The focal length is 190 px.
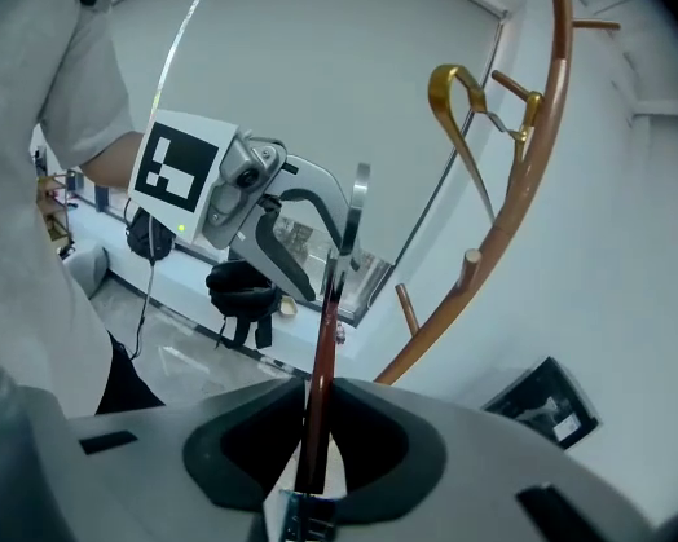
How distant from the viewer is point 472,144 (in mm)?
715

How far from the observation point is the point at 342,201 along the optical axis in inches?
6.44

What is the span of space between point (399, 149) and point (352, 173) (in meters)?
0.253

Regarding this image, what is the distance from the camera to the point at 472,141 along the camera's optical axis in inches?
28.32

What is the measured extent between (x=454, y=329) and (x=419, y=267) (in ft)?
1.439

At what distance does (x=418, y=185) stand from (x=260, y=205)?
3.139 ft

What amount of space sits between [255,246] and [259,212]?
31 millimetres

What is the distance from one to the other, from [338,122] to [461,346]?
134.5 centimetres

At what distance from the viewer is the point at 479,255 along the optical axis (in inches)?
7.12

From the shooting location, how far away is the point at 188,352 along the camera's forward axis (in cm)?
97.1

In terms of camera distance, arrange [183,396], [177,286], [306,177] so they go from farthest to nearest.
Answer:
[177,286] → [183,396] → [306,177]

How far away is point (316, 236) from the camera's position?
1.332 meters

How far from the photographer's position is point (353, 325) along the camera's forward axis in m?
1.316

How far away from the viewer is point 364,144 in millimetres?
860

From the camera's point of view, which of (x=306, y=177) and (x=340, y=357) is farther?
(x=340, y=357)

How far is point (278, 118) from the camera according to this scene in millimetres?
827

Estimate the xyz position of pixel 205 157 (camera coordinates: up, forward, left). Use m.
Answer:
(0.083, 0.110, 0.092)

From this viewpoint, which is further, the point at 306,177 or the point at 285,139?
the point at 285,139

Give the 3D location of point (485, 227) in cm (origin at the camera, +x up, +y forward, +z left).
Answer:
(19.2, 74.1, -62.5)

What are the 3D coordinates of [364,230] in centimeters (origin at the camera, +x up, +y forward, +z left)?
(21.1, 102.7, -13.4)

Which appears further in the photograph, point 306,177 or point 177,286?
point 177,286

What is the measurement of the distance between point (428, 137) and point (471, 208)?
40.6cm

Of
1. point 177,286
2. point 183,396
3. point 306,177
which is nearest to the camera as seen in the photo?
point 306,177
